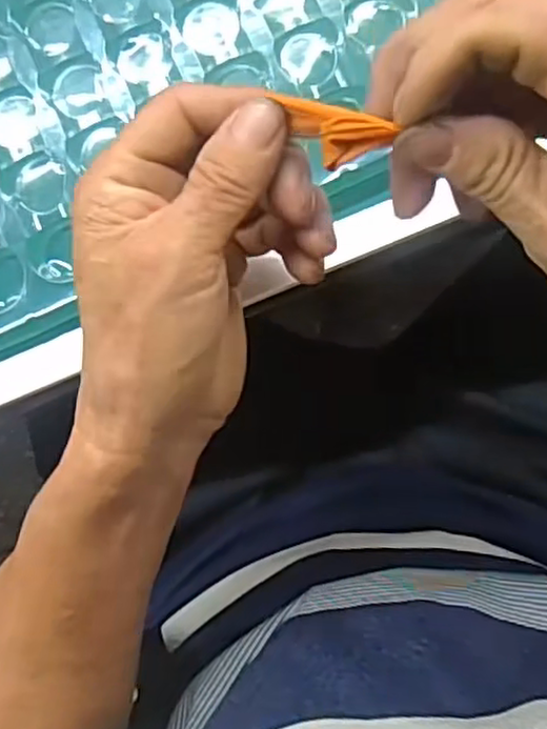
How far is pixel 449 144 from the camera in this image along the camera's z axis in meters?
0.190

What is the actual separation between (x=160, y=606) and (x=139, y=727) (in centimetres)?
7.4

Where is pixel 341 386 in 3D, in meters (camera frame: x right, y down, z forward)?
(0.046, 0.013, 0.499)

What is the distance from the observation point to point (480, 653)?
0.976 ft

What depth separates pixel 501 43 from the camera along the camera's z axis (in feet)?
0.536

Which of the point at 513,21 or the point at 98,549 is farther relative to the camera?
the point at 98,549

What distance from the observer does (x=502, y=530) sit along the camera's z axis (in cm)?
44.1

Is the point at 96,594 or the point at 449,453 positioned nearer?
the point at 96,594

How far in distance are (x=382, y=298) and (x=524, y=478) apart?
144 millimetres

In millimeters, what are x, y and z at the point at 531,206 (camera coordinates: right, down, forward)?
(71, -44, 192)

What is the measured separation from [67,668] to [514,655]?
0.576 feet

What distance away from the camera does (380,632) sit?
314 mm

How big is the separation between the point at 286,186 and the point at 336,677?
18.7 cm

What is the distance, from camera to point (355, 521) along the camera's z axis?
446 millimetres

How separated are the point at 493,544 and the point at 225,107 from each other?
1.060 feet

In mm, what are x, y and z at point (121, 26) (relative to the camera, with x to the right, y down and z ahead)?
(-70, -156, 298)

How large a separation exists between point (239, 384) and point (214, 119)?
96 mm

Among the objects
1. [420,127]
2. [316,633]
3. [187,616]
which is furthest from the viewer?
[187,616]

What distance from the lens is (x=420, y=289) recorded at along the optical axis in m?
0.483

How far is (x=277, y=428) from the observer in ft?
1.645

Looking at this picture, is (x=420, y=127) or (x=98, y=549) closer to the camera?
(x=420, y=127)

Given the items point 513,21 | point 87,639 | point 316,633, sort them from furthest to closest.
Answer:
1. point 316,633
2. point 87,639
3. point 513,21

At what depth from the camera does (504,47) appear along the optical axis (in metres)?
0.164
